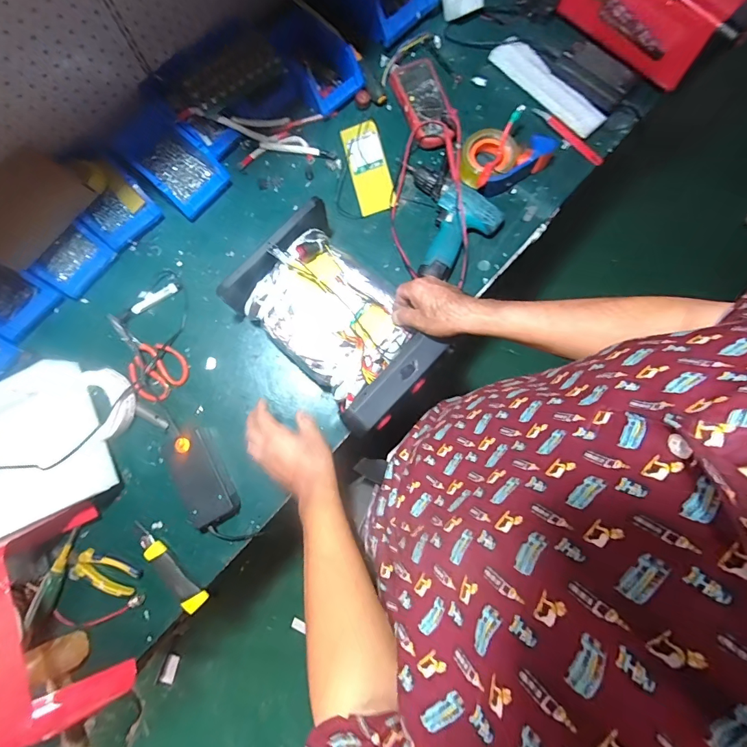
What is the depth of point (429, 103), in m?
0.782
